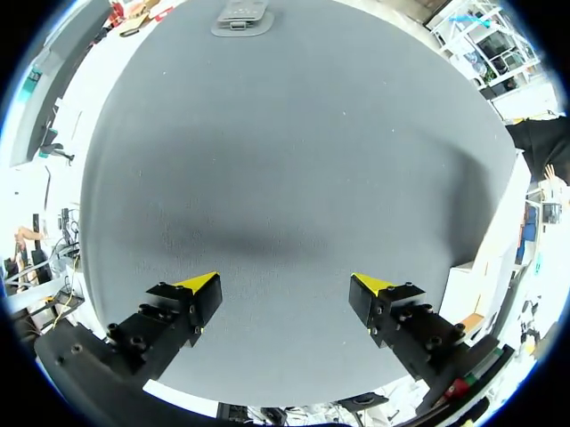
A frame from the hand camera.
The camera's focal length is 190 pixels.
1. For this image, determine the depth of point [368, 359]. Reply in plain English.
Point [368, 359] lies at roughly 6.9 inches from the camera.
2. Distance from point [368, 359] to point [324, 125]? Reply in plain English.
The Euclidean distance from point [324, 125] to point [368, 359] measures 11.6 inches.
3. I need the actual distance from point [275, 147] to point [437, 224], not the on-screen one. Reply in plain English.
The distance of point [275, 147] from point [437, 224] is about 8.5 inches.
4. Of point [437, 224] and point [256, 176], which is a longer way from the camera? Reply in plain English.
In this photo, of point [437, 224] and point [256, 176], the more distant one is point [437, 224].
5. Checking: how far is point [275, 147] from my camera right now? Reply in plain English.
In camera coordinates, point [275, 147] has a depth of 6.3 inches.
